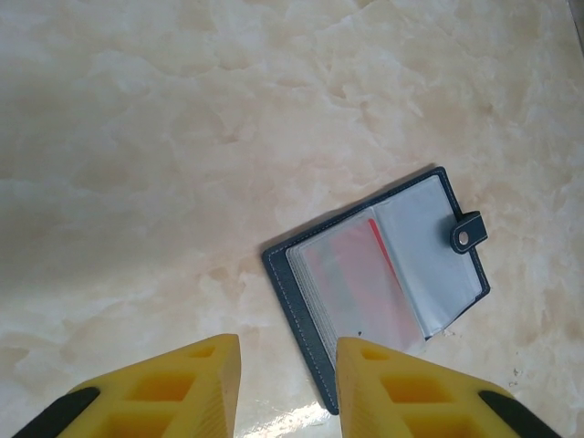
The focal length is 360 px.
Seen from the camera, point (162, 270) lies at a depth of 18.2 centimeters.
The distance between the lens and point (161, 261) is 18.2 centimeters.
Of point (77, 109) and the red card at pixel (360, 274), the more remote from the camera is the red card at pixel (360, 274).
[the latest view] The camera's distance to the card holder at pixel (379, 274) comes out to 22.1 centimeters.
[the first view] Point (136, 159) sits 18.4 centimeters from the camera.
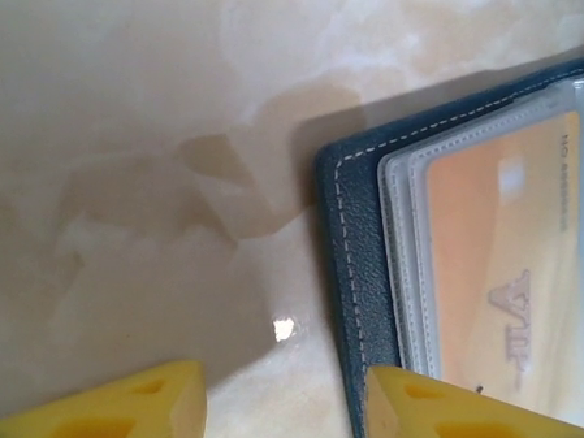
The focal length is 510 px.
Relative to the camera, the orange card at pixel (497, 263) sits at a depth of 12.4 centimeters.
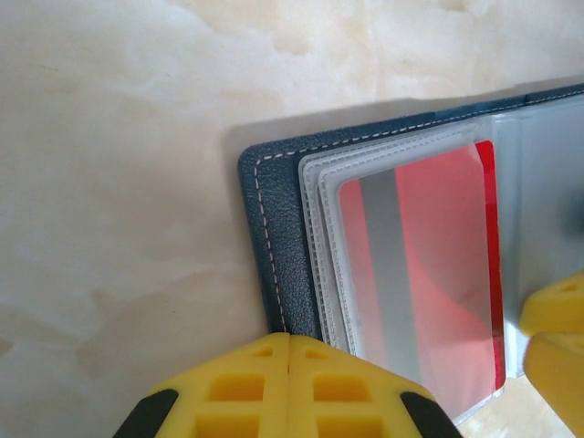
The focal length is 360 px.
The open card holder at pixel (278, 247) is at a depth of 8.7 centimeters.
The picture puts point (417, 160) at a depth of 9.8 centimeters.
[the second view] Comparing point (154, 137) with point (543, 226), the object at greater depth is point (543, 226).
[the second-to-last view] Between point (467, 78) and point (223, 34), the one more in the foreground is point (223, 34).
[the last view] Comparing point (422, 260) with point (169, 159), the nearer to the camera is point (169, 159).
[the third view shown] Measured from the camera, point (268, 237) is 8.6 centimeters away.
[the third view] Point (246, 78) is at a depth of 8.2 centimeters.
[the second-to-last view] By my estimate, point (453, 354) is 12.0 centimeters from the camera.
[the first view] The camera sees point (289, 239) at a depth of 21.0 centimeters.
